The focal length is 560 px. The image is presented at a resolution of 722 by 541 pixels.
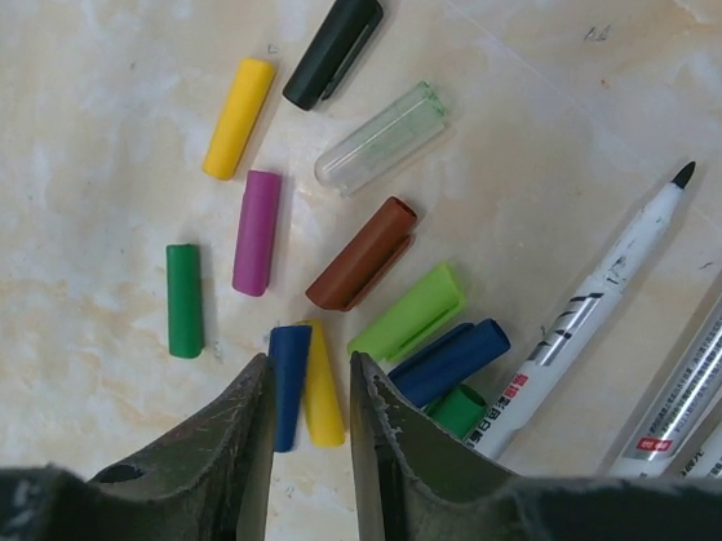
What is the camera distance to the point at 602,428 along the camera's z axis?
158mm

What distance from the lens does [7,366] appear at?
25.5cm

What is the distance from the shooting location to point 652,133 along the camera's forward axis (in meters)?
0.149

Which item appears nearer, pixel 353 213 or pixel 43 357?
pixel 353 213

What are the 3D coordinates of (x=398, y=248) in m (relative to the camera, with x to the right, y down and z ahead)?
(0.011, -0.007, 0.171)

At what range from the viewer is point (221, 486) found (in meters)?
0.071

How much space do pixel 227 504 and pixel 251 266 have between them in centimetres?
11.8

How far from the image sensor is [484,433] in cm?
16.0

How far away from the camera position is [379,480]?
88 mm

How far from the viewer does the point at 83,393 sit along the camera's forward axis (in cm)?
23.6

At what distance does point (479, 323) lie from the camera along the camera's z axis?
0.169 m

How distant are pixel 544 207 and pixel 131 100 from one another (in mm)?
160

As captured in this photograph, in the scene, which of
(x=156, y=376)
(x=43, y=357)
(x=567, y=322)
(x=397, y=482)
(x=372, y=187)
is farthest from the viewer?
(x=43, y=357)

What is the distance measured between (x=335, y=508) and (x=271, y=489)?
0.084ft

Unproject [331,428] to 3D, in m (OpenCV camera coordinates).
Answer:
(-0.010, 0.051, 0.179)

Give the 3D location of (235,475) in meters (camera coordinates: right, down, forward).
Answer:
(-0.019, 0.031, 0.083)

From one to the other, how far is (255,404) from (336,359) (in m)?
0.082

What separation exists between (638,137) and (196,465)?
0.446 ft

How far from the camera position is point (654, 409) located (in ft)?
0.485

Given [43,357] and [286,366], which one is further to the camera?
[43,357]

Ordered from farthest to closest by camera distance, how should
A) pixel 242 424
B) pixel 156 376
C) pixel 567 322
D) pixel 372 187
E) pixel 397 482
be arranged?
pixel 156 376 → pixel 372 187 → pixel 567 322 → pixel 242 424 → pixel 397 482

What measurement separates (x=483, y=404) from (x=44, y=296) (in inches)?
7.74

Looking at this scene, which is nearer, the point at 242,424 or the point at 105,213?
the point at 242,424
